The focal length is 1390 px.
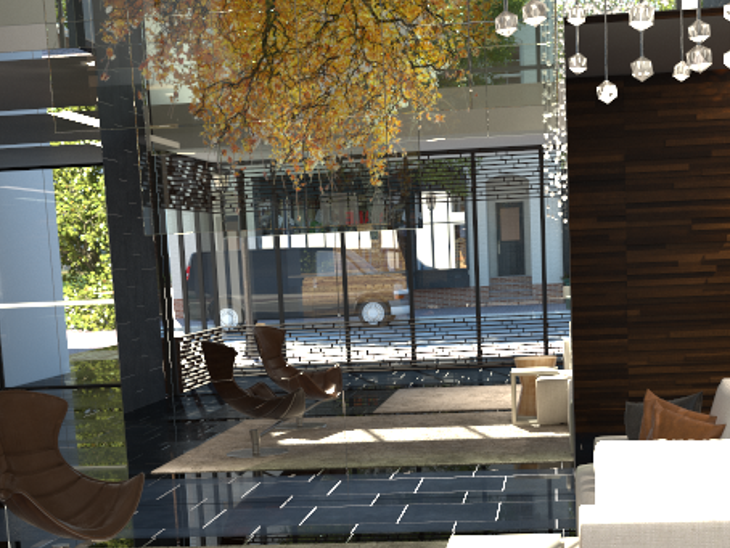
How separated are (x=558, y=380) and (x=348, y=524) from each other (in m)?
1.62

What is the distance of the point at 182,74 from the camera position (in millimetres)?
7715

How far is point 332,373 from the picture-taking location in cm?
857

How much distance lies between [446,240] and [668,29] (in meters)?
1.99

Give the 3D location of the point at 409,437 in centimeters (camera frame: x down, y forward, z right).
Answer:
(101, 851, 27)

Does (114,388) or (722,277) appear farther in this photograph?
(114,388)

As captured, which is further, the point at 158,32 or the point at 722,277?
the point at 722,277

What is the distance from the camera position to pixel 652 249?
36.7 ft

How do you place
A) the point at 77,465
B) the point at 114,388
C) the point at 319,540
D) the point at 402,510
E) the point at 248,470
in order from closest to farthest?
the point at 319,540
the point at 402,510
the point at 248,470
the point at 77,465
the point at 114,388

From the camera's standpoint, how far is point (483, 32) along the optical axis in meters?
7.50

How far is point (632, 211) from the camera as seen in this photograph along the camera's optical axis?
36.7 feet

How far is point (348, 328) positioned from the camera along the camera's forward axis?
28.1 feet

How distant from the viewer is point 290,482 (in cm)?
862

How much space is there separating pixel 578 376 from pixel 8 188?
9.64 meters

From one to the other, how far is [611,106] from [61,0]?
490 centimetres

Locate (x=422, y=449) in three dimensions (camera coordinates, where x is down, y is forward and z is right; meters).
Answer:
(1.08, 8.50, 0.35)

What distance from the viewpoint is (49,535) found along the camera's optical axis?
25.8 feet

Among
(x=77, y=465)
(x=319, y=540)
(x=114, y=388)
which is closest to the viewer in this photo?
(x=319, y=540)

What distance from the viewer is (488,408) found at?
844 cm

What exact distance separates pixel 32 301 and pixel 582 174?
9.38 meters

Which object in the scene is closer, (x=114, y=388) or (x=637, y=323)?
(x=637, y=323)

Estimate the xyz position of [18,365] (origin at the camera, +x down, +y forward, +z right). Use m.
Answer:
(1.22, 18.38, -4.54)

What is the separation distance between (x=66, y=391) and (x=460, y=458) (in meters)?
10.2
